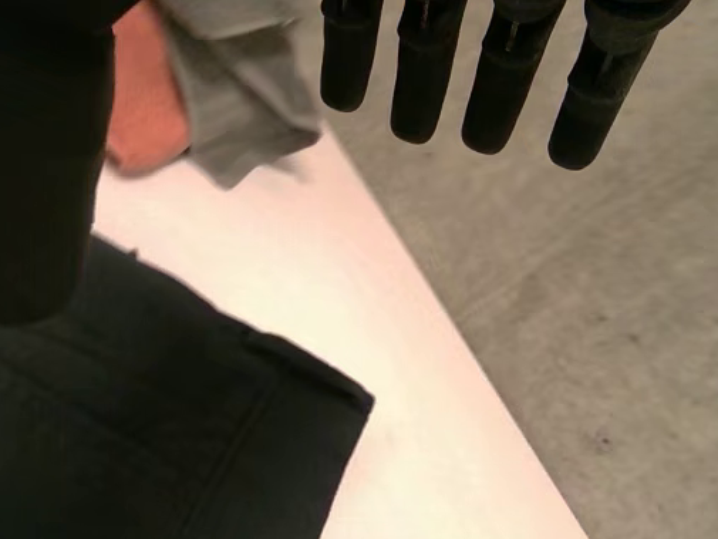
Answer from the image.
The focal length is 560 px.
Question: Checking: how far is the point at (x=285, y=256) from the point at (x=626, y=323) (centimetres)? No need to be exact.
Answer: About 38 centimetres.

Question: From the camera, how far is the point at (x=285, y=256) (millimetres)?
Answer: Approximately 550 millimetres.

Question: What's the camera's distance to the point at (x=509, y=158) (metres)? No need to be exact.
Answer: The depth is 0.72 metres.

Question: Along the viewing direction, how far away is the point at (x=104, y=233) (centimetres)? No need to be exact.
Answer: 40 centimetres from the camera.

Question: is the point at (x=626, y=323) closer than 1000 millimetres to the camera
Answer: Yep.

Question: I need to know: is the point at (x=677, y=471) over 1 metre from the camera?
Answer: Nope.

